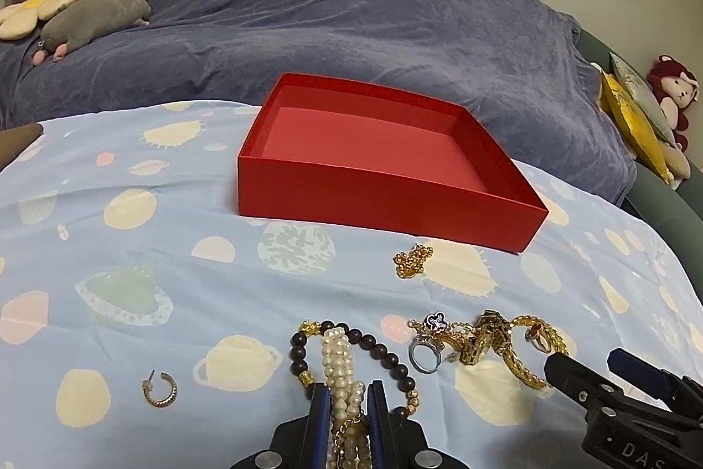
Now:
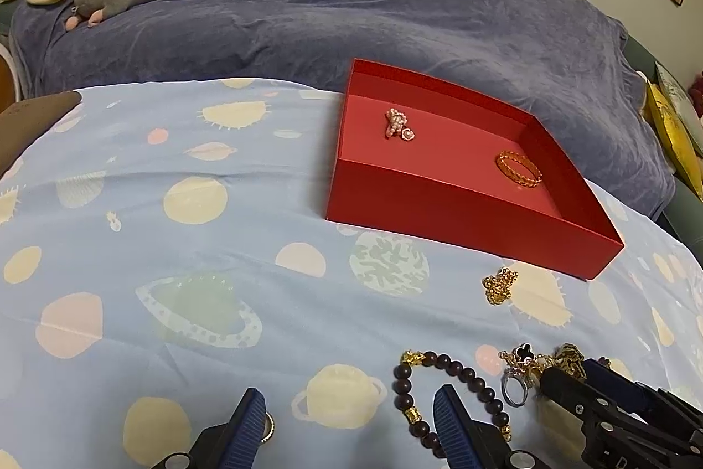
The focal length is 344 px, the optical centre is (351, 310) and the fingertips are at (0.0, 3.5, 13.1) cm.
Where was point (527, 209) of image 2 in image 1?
[442, 185]
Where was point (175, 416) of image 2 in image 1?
[97, 384]
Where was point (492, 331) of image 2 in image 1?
[399, 301]
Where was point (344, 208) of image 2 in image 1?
[255, 203]
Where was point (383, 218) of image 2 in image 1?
[295, 209]
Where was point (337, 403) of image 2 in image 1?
[234, 369]
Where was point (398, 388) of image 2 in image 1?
[293, 355]
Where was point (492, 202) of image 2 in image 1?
[405, 182]
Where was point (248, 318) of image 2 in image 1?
[162, 300]
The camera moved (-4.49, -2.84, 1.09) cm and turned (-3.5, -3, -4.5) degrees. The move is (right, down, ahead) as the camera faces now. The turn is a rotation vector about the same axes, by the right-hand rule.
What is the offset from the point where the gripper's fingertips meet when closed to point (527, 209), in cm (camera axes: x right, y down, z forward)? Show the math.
In image 1: (442, 185)
Lens distortion: too large to triangulate
Depth by eye ≈ 19.8 cm
Right of the camera ≈ 11.6 cm
Down from the camera ≈ -6.6 cm
Offset = (right, down, depth) - fingertips = (11.6, -6.6, 19.8) - (0.0, 3.5, 13.1) = (11.6, -10.1, 6.7) cm
If I closed now, would that point be between the fingertips? no
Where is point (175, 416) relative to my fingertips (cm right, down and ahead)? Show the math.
In image 1: (97, 384)
Lens distortion: large, but it has little effect on this depth
Without the rotation = (97, 384) rotated by (3.5, 3, 4.5) degrees = (122, 342)
Disparity in y = 342 - 416 = -74 px
Pixels from centre = 342 - 310 = 32 px
Depth = (focal length * move down - pixels from centre * move ahead) / disparity = (344 * (-2.84) - 32 * 1.09) / (-74) = (-976.96 - 34.88) / (-74) = -1011.84 / (-74) = 13.7 cm
Right of the camera ≈ -8.1 cm
Down from the camera ≈ 4.8 cm
Offset = (right, down, depth) - fingertips = (-8.1, 4.8, 13.7) - (0.0, 3.5, 13.1) = (-8.1, 1.3, 0.6) cm
If I closed now, would that point be between the fingertips? no
